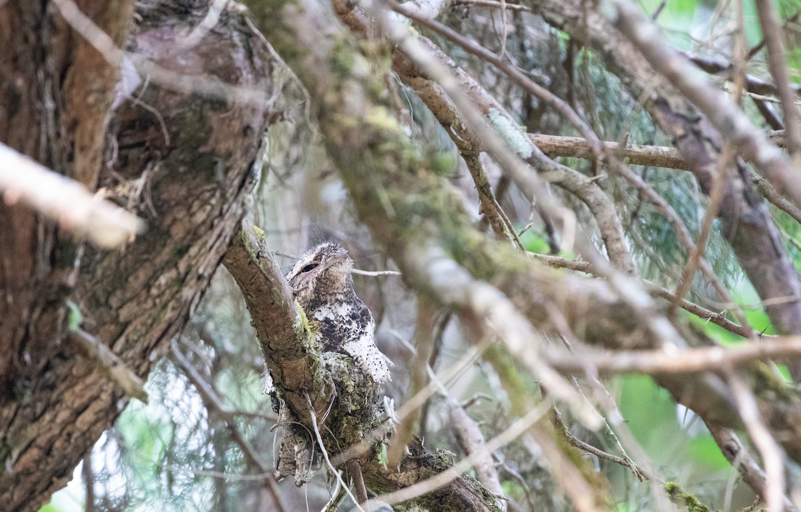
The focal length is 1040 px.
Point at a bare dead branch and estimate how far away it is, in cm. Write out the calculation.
Pixel: (615, 147)
Edge pixels: (528, 136), (685, 163)
Size in pixels = sqrt((685 - 528)^2 + (163 - 136)^2) = 159 px
True size ≈ 17.3 cm
Depth = focal length * true size / size in pixels = 1040 * 17.3 / 159 = 113.2 cm
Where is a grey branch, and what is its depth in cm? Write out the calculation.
Pixel: (109, 364)
Edge pixels: (71, 331), (147, 398)
Size in pixels = sqrt((147 - 71)^2 + (398 - 331)^2) = 101 px
True size ≈ 7.7 cm
Depth = focal length * true size / size in pixels = 1040 * 7.7 / 101 = 79.3 cm
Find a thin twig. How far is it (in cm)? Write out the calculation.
Pixel: (658, 293)
Edge pixels: (531, 252), (771, 336)
Size in pixels = sqrt((771 - 531)^2 + (336 - 252)^2) = 254 px
True size ≈ 25.9 cm
Depth = focal length * true size / size in pixels = 1040 * 25.9 / 254 = 106.0 cm
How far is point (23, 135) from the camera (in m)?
0.748
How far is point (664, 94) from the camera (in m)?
0.835
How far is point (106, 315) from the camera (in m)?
0.828
